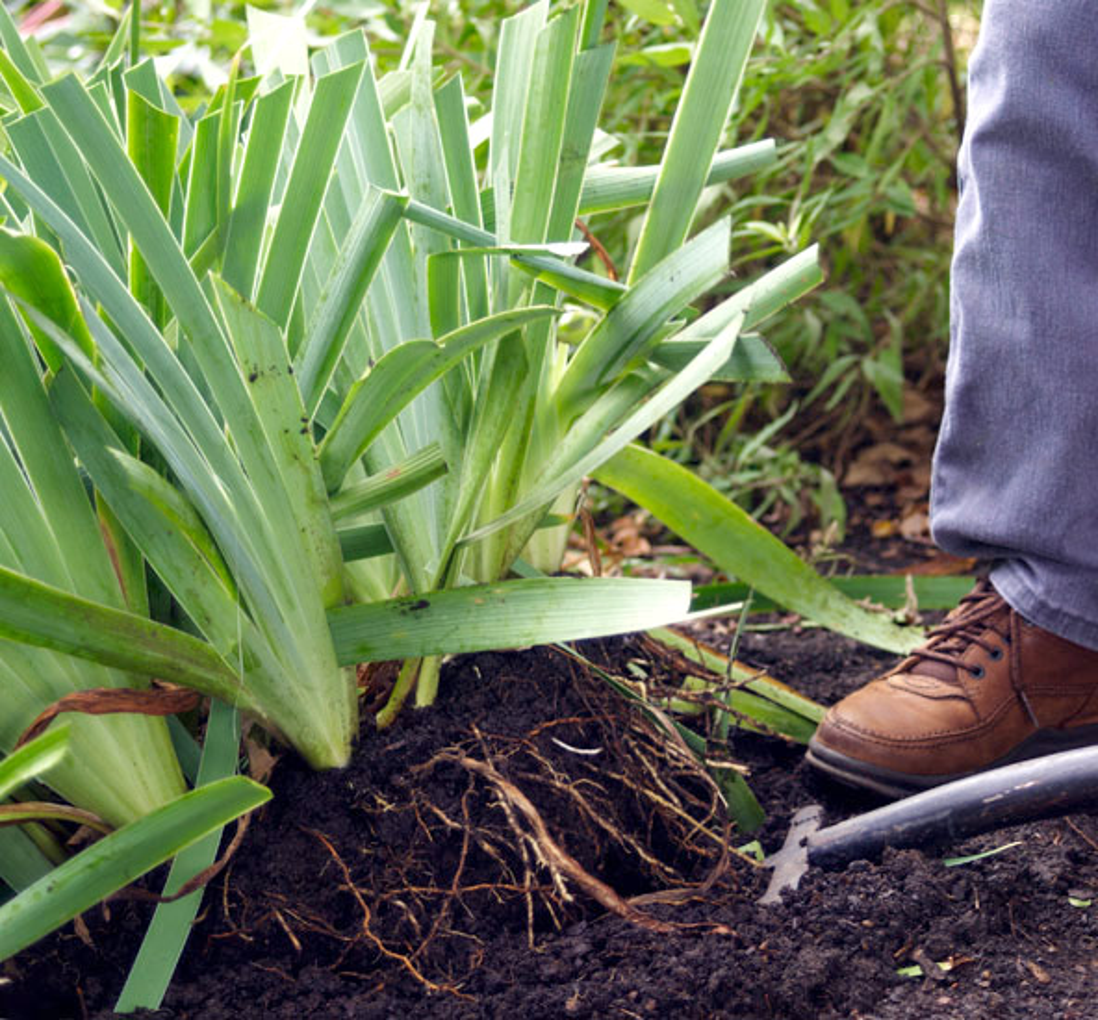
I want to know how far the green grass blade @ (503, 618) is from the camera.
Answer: 92.4 cm.
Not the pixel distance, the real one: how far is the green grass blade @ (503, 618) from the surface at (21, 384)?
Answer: 27.5 cm.
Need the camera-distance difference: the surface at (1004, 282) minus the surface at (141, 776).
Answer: 14.9 cm.
